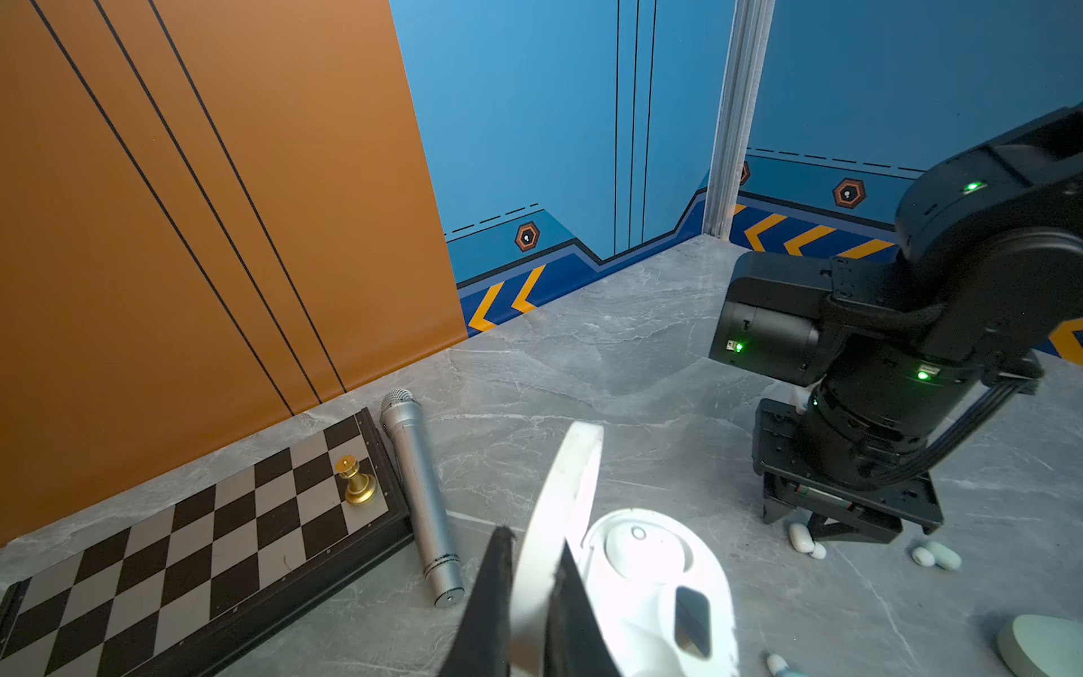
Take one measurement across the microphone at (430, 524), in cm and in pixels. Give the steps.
Actual size ≈ 22.4 cm
Opposite edges: (394, 390), (452, 604)
Apparent size = sqrt((452 - 394)^2 + (604 - 390)^2) = 222 px
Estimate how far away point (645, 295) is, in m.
0.65
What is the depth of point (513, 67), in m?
0.50
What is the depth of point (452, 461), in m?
0.43
